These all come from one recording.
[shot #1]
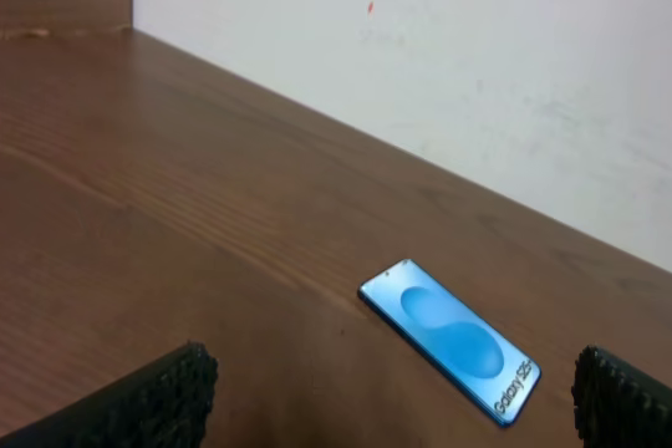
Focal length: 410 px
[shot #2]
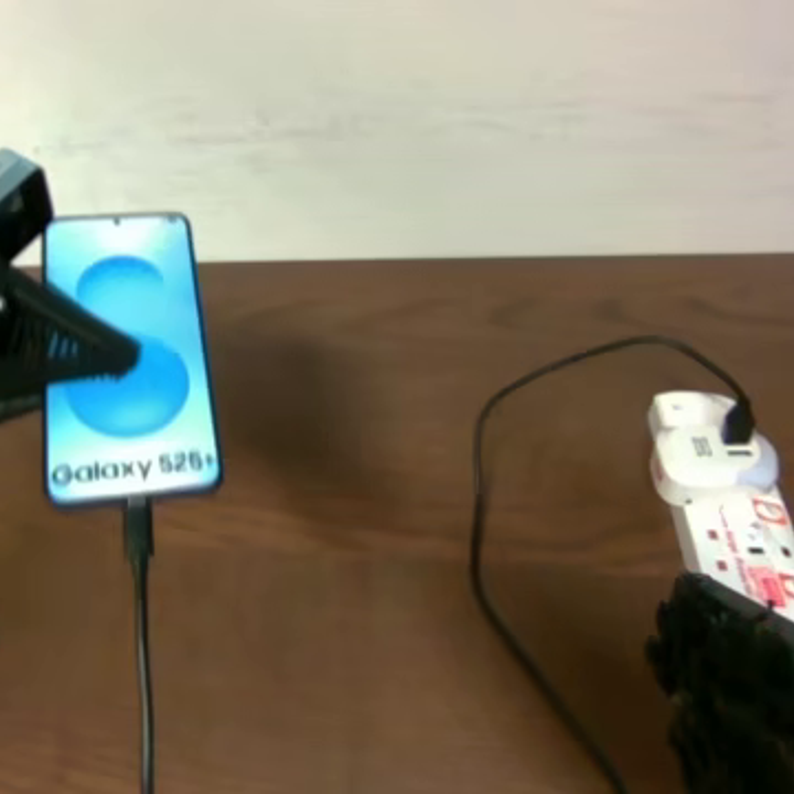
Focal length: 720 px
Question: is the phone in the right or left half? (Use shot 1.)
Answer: Right.

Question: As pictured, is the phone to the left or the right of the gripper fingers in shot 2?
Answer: Left.

